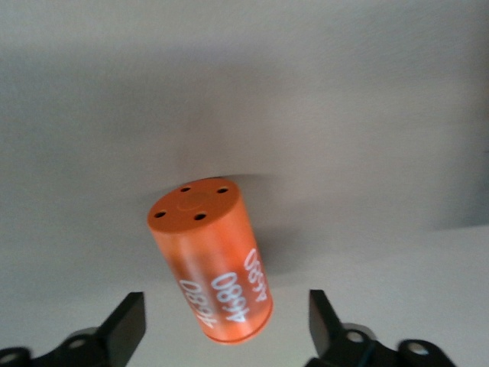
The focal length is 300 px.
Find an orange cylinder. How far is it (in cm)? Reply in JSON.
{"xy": [199, 222], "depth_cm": 12.6}
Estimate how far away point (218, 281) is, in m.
0.136
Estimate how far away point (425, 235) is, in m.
0.183
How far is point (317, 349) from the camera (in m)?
0.134
